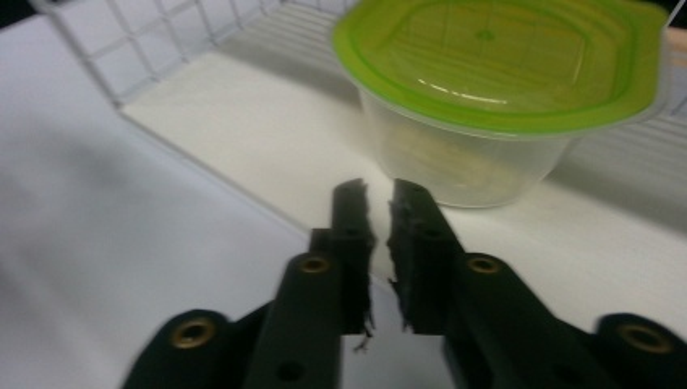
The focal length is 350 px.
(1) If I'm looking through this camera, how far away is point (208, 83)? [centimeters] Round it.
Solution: 22 cm
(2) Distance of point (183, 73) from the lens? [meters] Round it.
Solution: 0.23 m
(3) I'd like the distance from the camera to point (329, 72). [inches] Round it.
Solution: 9 in
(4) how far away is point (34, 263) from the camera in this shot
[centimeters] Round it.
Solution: 16 cm
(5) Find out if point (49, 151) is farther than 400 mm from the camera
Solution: No
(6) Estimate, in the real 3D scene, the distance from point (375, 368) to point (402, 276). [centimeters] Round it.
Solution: 6 cm
